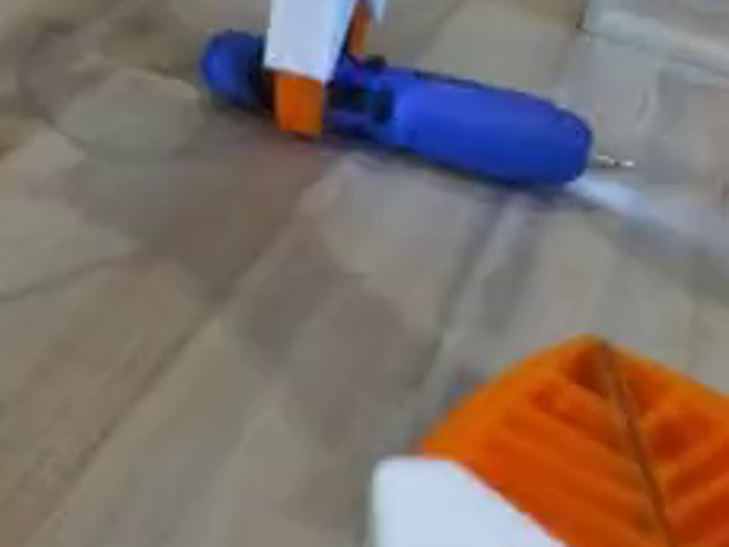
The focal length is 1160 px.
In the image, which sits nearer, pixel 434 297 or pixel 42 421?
pixel 42 421

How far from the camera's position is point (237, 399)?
0.444 meters

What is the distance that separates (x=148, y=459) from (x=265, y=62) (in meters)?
0.249

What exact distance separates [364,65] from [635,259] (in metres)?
0.173

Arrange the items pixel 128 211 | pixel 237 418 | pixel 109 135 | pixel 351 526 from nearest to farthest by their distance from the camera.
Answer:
pixel 351 526 → pixel 237 418 → pixel 128 211 → pixel 109 135

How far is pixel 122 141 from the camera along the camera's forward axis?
1.960ft

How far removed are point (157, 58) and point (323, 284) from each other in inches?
9.20

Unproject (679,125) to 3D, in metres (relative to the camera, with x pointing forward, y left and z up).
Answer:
(0.730, -0.193, 0.090)

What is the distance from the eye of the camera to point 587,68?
783 mm

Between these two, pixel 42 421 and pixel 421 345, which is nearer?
pixel 42 421

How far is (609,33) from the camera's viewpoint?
0.837 m

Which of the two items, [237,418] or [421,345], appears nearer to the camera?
[237,418]

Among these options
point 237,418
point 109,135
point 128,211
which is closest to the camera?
point 237,418

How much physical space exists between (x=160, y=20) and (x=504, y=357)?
1.178ft

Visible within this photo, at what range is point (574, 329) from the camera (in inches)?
20.72

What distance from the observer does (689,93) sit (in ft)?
2.545

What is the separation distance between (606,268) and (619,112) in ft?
0.625

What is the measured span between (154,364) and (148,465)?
2.27 inches

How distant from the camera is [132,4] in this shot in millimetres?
746

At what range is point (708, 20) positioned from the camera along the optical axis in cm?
82.1

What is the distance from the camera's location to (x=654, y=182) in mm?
661

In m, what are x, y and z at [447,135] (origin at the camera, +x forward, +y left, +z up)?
(0.597, -0.042, 0.070)

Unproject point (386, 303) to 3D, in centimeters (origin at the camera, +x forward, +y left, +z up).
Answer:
(51.7, -1.0, -1.4)
